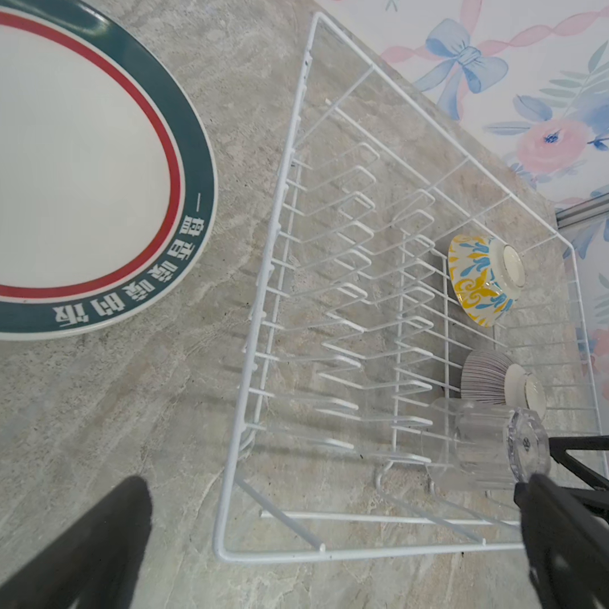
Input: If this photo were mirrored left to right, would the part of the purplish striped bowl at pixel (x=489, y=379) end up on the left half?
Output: yes
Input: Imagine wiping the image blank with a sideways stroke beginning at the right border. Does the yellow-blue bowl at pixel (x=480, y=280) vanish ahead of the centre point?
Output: yes
